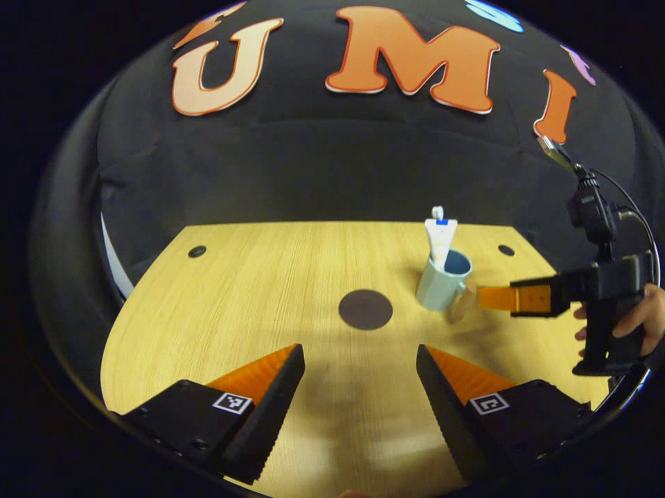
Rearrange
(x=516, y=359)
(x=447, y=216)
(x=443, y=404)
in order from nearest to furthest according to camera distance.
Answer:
1. (x=443, y=404)
2. (x=516, y=359)
3. (x=447, y=216)

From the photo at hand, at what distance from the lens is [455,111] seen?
13.55 inches

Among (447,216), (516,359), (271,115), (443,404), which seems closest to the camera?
(443,404)

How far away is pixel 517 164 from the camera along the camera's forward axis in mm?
401

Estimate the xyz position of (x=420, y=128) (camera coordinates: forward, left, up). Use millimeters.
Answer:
(395, -185, 308)

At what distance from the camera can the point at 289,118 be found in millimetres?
395

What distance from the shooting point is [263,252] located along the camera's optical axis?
19.24 inches

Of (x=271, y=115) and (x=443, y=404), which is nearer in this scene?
(x=443, y=404)

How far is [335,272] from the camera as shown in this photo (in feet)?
1.401

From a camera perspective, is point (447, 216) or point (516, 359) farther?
point (447, 216)

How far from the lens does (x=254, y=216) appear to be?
1.906ft

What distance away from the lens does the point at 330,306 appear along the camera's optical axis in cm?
35.7

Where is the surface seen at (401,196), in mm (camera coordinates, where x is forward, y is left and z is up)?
(541, -176, 156)

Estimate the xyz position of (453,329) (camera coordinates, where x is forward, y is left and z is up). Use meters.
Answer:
(0.295, -0.190, -0.149)

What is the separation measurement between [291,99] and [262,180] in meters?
0.234

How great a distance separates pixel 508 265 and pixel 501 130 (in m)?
0.406

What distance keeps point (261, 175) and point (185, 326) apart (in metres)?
0.411

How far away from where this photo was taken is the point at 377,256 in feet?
1.518

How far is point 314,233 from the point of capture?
1.802ft

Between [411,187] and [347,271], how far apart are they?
0.984 feet

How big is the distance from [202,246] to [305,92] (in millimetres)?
481

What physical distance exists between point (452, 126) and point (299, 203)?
43.6cm

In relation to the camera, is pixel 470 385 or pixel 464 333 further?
pixel 464 333
